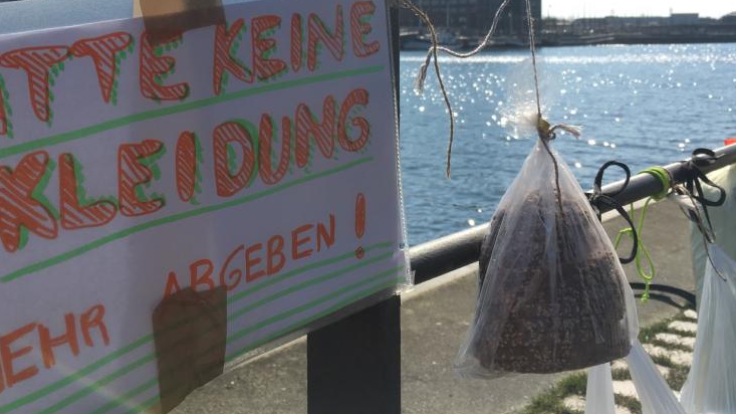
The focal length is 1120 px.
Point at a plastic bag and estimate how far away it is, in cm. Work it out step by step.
Location: (547, 280)
Opposite edges: (541, 373), (553, 150)
Span in pixels = √((553 - 541)² + (373 - 150)²) = 223 px
Real span ≈ 15.9 cm
Depth = focal length · real span / span in pixels = 1120 · 15.9 / 223 = 79.9 cm
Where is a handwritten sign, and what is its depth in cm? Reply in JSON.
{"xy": [141, 202], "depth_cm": 64.5}
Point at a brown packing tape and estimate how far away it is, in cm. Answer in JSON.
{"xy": [189, 343], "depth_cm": 66.5}
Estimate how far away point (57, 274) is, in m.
0.613
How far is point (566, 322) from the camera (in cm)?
77.6
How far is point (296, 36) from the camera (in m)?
0.719
